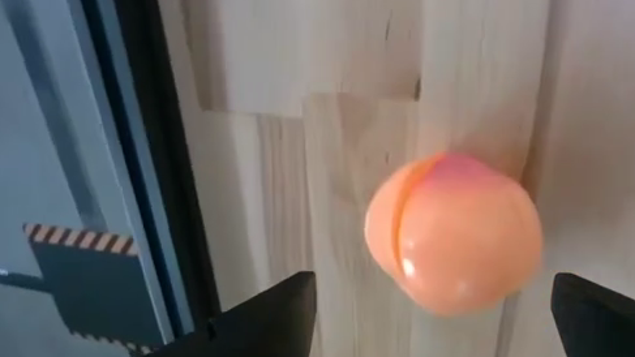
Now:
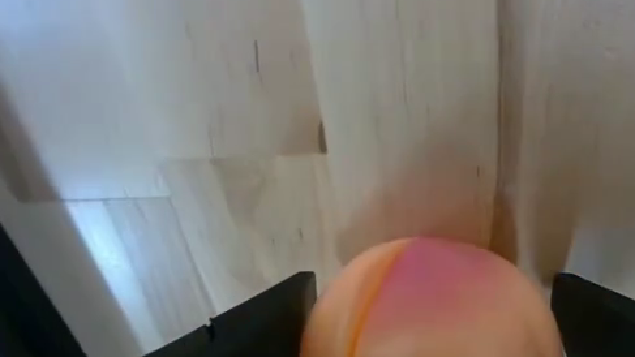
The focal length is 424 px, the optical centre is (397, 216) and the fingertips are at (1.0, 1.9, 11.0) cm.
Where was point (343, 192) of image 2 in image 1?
[426, 132]
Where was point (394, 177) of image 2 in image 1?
[462, 126]
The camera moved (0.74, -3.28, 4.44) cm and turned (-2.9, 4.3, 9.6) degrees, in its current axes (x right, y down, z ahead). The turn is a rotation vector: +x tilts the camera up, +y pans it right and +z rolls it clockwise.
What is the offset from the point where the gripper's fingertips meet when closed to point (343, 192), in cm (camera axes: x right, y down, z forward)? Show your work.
In image 1: (426, 132)
Lens distortion: small
Without the rotation = (426, 132) rotated by (2.9, -4.3, -9.6) degrees = (378, 109)
Parallax in y = 109 − 192 = -83 px
Pixels from centre = 109 − 216 = -107 px
Depth = (focal length × move down − pixels from centre × move ahead) / parallax = (424 × (-3.28) − (-107) × 4.44) / (-83) = (-1390.72 − (-475.08)) / (-83) = -915.64 / (-83) = 11.0 cm
Right of the camera = (x − centre x) × depth / focal length = (343 − 397) × 11.0 / 424 = -1.4 cm
Down from the camera = (y − centre y) × depth / focal length = (192 − 216) × 11.0 / 424 = -0.6 cm
Offset = (right, down, depth) − fingertips = (-1.4, -0.6, 11.0) − (1.0, 1.9, 11.0) = (-2.4, -2.5, 0.0) cm
Would closing now pinch that exact spot? no
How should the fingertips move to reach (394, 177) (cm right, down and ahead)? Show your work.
In image 1: (462, 126)
Lens distortion: small
Without the rotation = (462, 126) rotated by (2.9, -4.3, -9.6) degrees = (413, 97)
Parallax in y = 97 − 177 = -80 px
Pixels from centre = 97 − 216 = -119 px
Depth = (focal length × move down − pixels from centre × move ahead) / parallax = (424 × (-3.28) − (-119) × 4.44) / (-80) = (-1390.72 − (-528.36)) / (-80) = -862.36 / (-80) = 10.8 cm
Right of the camera = (x − centre x) × depth / focal length = (394 − 397) × 10.8 / 424 = -0.1 cm
Down from the camera = (y − centre y) × depth / focal length = (177 − 216) × 10.8 / 424 = -1.0 cm
Offset = (right, down, depth) − fingertips = (-0.1, -1.0, 10.8) − (1.0, 1.9, 11.0) = (-1.1, -2.9, -0.2) cm
Would closing now pinch that exact spot? no
